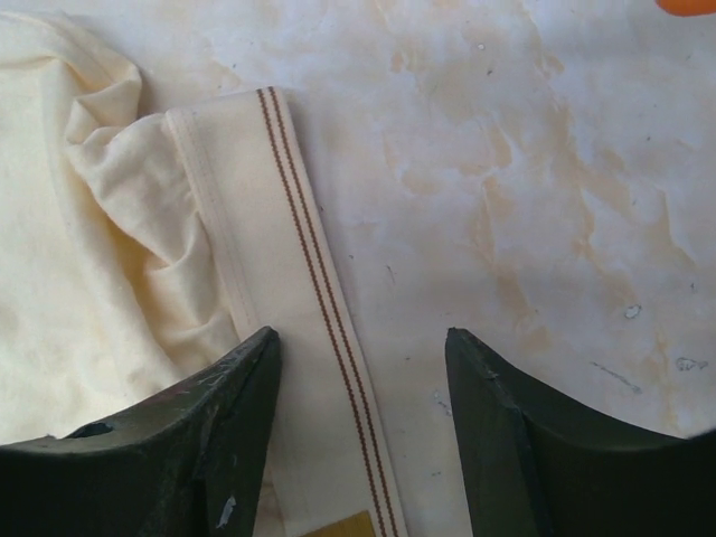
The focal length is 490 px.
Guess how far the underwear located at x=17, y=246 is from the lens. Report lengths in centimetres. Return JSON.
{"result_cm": 15}

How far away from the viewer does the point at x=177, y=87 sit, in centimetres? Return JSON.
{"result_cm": 16}

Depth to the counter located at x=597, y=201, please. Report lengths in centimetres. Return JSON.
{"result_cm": 16}

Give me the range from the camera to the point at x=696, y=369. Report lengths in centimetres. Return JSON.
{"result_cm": 15}

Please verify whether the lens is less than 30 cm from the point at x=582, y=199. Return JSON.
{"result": true}

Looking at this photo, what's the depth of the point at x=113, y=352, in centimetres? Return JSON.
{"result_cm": 15}

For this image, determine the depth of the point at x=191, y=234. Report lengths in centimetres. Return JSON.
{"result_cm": 15}

